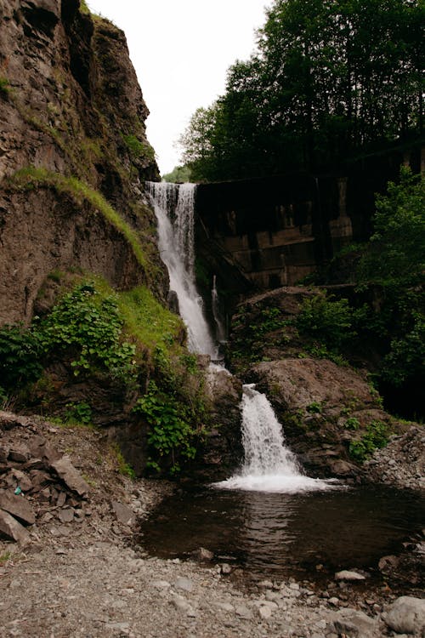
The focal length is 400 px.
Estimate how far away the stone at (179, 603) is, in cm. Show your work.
Endpoints: (170, 596), (189, 609)
True size ≈ 25.9 cm
Apparent size = sqrt((189 - 170)^2 + (609 - 596)^2) = 23 px
Distance = focal length * true size / apparent size = 400 * 25.9 / 23 = 450.4 cm
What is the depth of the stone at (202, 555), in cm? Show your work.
Endpoints: (193, 551), (212, 559)
True size ≈ 33.1 cm
Apparent size = sqrt((212 - 193)^2 + (559 - 551)^2) = 21 px
Distance = focal length * true size / apparent size = 400 * 33.1 / 21 = 630.5 cm
